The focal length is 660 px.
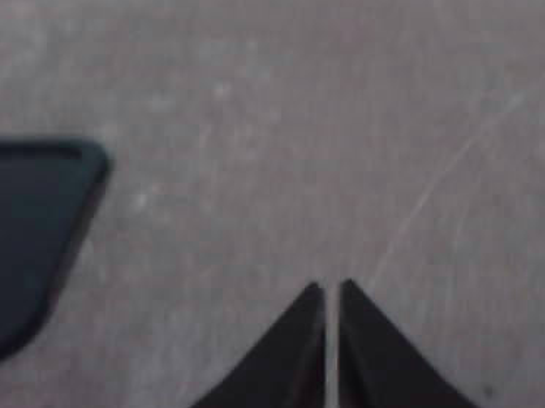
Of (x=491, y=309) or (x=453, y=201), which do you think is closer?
(x=491, y=309)

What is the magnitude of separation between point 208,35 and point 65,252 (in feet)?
0.91

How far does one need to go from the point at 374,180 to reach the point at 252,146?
79mm

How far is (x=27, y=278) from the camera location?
0.999 ft

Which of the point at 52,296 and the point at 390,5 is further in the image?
the point at 390,5

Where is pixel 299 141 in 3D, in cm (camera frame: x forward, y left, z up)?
(40.9, -1.7, 3.9)

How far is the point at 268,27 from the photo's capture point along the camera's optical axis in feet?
1.84

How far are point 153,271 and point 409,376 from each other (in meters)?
0.24

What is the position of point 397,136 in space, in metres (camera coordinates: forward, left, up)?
(0.414, -0.080, 0.043)

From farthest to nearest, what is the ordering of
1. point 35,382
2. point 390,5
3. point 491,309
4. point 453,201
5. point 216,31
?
point 390,5
point 216,31
point 453,201
point 491,309
point 35,382

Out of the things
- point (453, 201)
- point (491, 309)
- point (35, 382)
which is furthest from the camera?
point (453, 201)

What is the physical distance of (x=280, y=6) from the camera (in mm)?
602

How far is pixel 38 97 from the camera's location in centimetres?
45.3

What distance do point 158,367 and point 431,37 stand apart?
38.9cm

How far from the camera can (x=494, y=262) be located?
0.32 m

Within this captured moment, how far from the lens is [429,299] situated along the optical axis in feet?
0.98

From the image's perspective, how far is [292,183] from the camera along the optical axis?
14.62 inches

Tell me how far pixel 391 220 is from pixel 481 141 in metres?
0.11

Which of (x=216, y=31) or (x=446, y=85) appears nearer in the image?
(x=446, y=85)

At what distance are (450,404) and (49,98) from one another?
0.42m

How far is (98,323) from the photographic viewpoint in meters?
0.29

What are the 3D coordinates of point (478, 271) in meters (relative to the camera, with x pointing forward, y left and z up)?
(0.312, -0.098, -0.032)

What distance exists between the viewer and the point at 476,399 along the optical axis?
0.26 m
